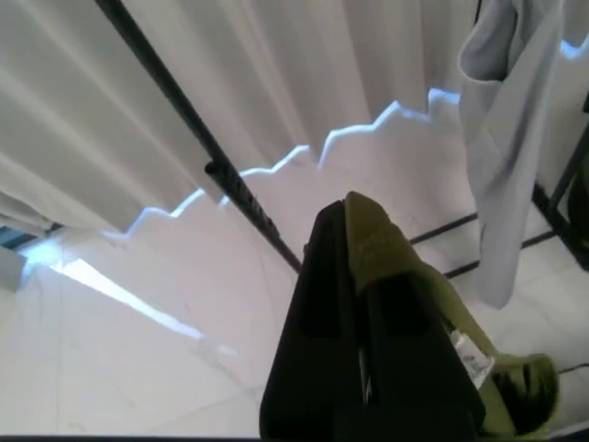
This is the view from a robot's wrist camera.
The distance from the camera to the surface at (459, 182) comes out to 130 cm.
The distance from the camera to the surface at (21, 362) comes out to 147 cm.
The distance from the camera to the surface at (417, 41) comes out to 120 cm.
The distance from the camera to the surface at (128, 130) comes out to 126 cm.
The distance from the camera to the surface at (315, 125) comes out to 144 cm.
The distance from the camera to the surface at (203, 339) comes out to 131 cm.
